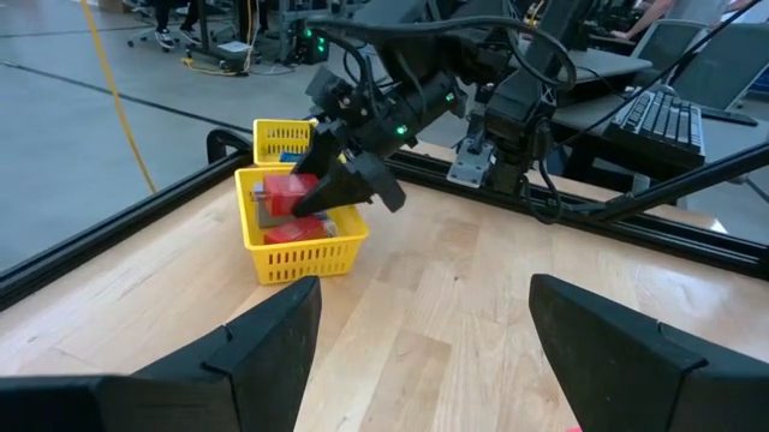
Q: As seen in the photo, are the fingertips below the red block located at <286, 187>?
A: yes
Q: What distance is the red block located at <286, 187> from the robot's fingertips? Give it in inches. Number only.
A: 12.2
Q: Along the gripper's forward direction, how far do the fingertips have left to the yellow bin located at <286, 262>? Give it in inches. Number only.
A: 8.9
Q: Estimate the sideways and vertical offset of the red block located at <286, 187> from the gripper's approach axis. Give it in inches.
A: left by 4.5, down by 1.9
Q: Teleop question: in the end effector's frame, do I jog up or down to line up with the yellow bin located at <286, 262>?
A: down
